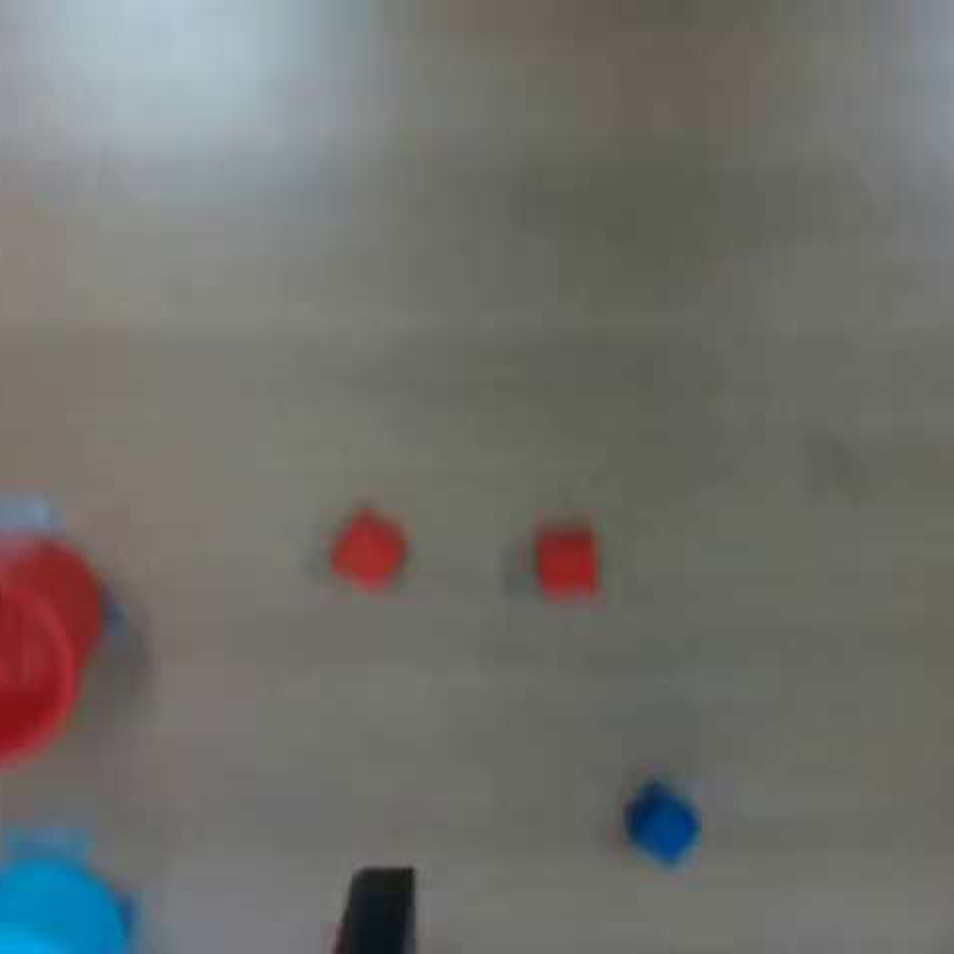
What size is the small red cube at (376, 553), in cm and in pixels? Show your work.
True size: about 3.2 cm
Edge pixels: (339, 535), (401, 566)
Size in pixels = sqrt((401 - 339)^2 + (566 - 535)^2) = 69 px
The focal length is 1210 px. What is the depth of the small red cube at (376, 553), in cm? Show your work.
Distance = focal length * true size / size in pixels = 1210 * 3.2 / 69 = 56.1 cm
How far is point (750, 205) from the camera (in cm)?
54.2
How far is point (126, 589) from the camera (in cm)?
57.6
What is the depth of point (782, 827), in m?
0.63
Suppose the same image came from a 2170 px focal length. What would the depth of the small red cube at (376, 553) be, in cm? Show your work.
Distance = focal length * true size / size in pixels = 2170 * 3.2 / 69 = 100.6 cm
